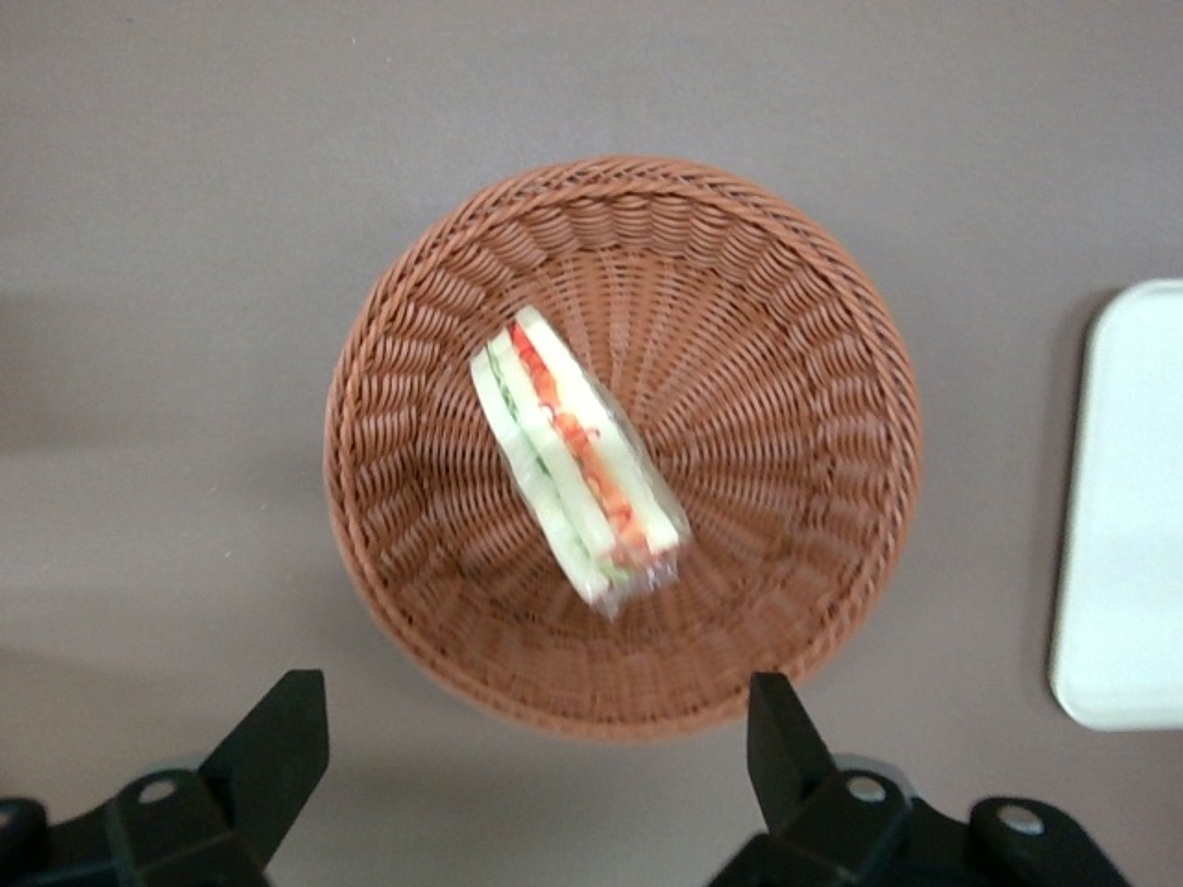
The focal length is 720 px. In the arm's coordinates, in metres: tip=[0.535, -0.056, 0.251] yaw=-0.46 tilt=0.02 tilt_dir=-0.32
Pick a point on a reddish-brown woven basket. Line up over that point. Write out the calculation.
Reddish-brown woven basket: pixel (732, 328)
Spot straight below the gripper: (558, 528)
Error right in the image ≈ 0.091 m
Error up in the image ≈ 0.081 m
Image right, in the arm's axes = (cos(yaw), sin(yaw)) = (cos(-0.46), sin(-0.46)) = (0.896, -0.444)
Image up, in the arm's axes = (-sin(yaw), cos(yaw)) = (0.444, 0.896)
Move = error right × image right + error up × image up = 0.091 × (0.896, -0.444) + 0.081 × (0.444, 0.896) = (0.117, 0.032) m
New position = tip + move = (0.535, -0.056) + (0.117, 0.032) = (0.652, -0.024) m
Length of the move = √(0.117² + 0.032²) = 0.121 m
Lined up before moving (within 0.02 m)? 0.121 ≥ 0.02, so no
